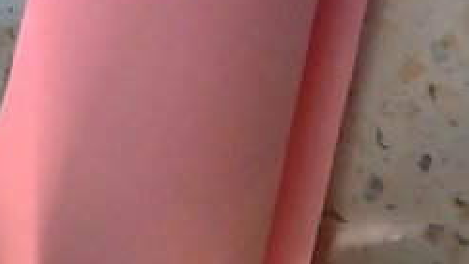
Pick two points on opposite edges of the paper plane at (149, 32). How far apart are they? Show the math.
True span ≈ 4.0 cm
Edge pixels: (27, 6), (350, 77)
Apparent span = √((350 - 27)² + (77 - 6)²) = 331 px
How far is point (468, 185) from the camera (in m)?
0.076
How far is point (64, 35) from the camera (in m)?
0.091
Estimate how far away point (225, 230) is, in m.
0.085
